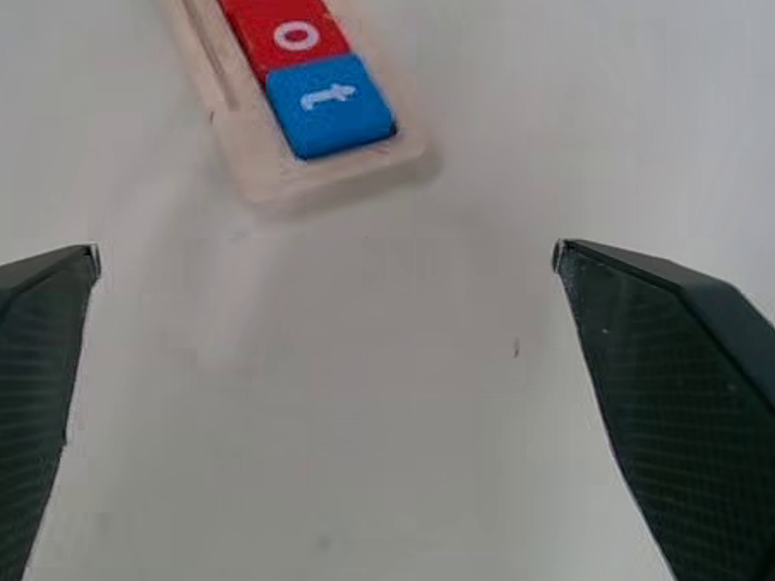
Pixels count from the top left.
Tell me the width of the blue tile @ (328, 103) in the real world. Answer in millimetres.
Roughly 30 mm
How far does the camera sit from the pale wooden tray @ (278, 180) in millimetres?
Roughly 185 mm
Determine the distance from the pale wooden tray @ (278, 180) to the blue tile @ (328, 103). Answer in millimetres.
Roughly 28 mm
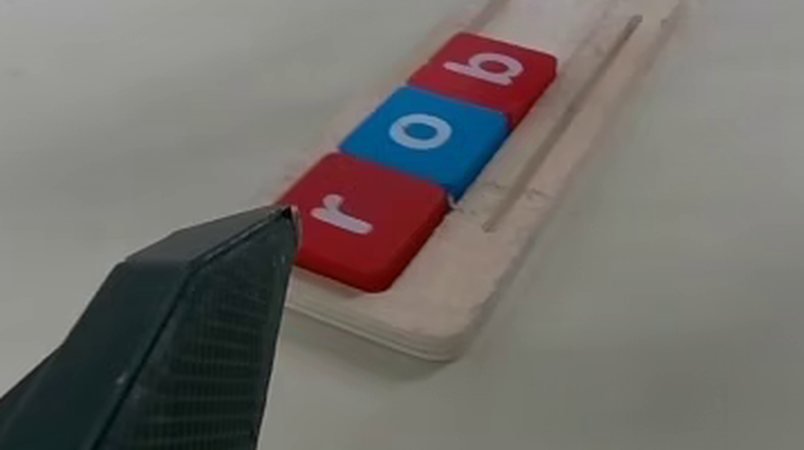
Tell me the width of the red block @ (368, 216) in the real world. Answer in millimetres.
Roughly 30 mm
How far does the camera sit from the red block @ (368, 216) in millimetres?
Roughly 174 mm
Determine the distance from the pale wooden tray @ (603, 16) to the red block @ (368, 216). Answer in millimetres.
Roughly 108 mm
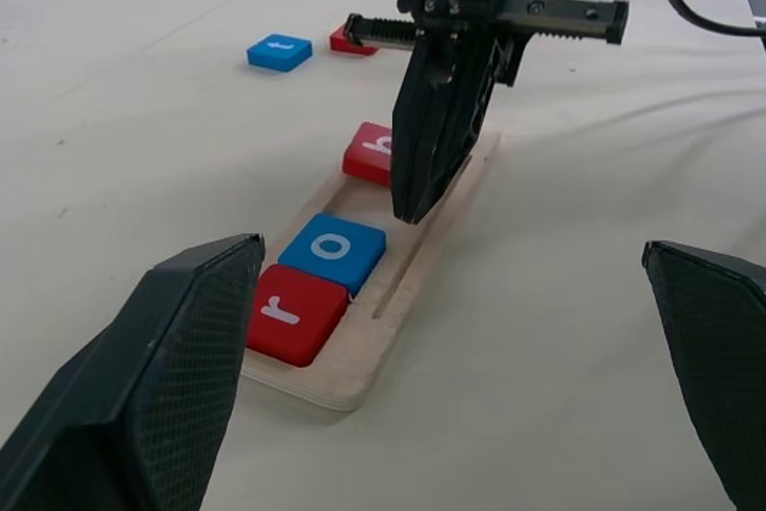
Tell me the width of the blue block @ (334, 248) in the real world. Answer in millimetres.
Roughly 29 mm
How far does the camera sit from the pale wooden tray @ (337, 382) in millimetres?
Roughly 157 mm
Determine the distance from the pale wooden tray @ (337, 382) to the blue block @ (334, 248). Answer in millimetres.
Roughly 50 mm
